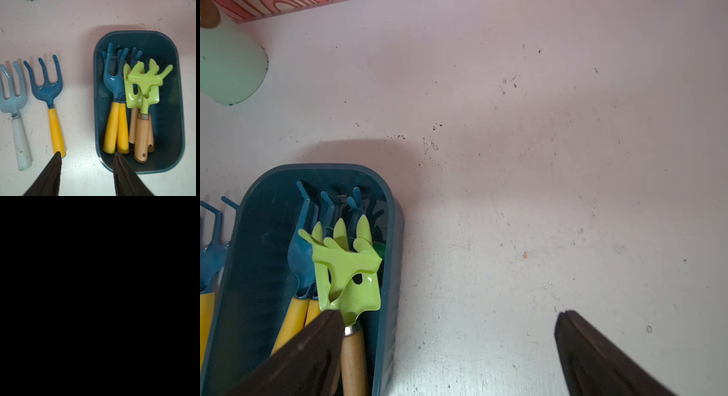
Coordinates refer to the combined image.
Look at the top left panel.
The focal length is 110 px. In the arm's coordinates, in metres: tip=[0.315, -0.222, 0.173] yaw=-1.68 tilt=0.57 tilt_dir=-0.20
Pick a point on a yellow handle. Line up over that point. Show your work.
Yellow handle: pixel (56, 130)
Going straight down, the gripper lands at: (82, 126)
Gap right in the image ~ -0.058 m
Gap up in the image ~ -0.004 m
Image right, in the arm's axes = (cos(yaw), sin(yaw)) = (cos(-1.68), sin(-1.68)) = (-0.109, -0.994)
Image up, in the arm's axes = (-sin(yaw), cos(yaw)) = (0.994, -0.109)
Move = gap right * image right + gap up * image up = -0.058 * (-0.109, -0.994) + (-0.004) * (0.994, -0.109) = (0.002, 0.058) m
Target = tip + move = (0.315, -0.222) + (0.002, 0.058) = (0.317, -0.164) m
Distance to move = sqrt(0.002**2 + 0.058**2) = 0.058 m
Lined up already (within 0.02 m)? 0.058 >= 0.02, so no
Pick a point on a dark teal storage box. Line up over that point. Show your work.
Dark teal storage box: pixel (167, 132)
Going straight down, the gripper lands at: (82, 126)
Gap right in the image ~ 0.176 m
Gap up in the image ~ -0.008 m
Image right, in the arm's axes = (cos(yaw), sin(yaw)) = (cos(-1.68), sin(-1.68)) = (-0.109, -0.994)
Image up, in the arm's axes = (-sin(yaw), cos(yaw)) = (0.994, -0.109)
Move = gap right * image right + gap up * image up = 0.176 * (-0.109, -0.994) + (-0.008) * (0.994, -0.109) = (-0.027, -0.174) m
Target = tip + move = (0.315, -0.222) + (-0.027, -0.174) = (0.288, -0.396) m
Distance to move = sqrt((-0.027)**2 + (-0.174)**2) = 0.176 m
Lined up already (within 0.02 m)? 0.176 >= 0.02, so no
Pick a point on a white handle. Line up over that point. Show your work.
White handle: pixel (21, 143)
Going straight down, the gripper lands at: (82, 126)
Gap right in the image ~ -0.129 m
Gap up in the image ~ -0.028 m
Image right, in the arm's axes = (cos(yaw), sin(yaw)) = (cos(-1.68), sin(-1.68)) = (-0.109, -0.994)
Image up, in the arm's axes = (-sin(yaw), cos(yaw)) = (0.994, -0.109)
Move = gap right * image right + gap up * image up = -0.129 * (-0.109, -0.994) + (-0.028) * (0.994, -0.109) = (-0.014, 0.131) m
Target = tip + move = (0.315, -0.222) + (-0.014, 0.131) = (0.301, -0.091) m
Distance to move = sqrt((-0.014)**2 + 0.131**2) = 0.132 m
Lined up already (within 0.02 m)? 0.132 >= 0.02, so no
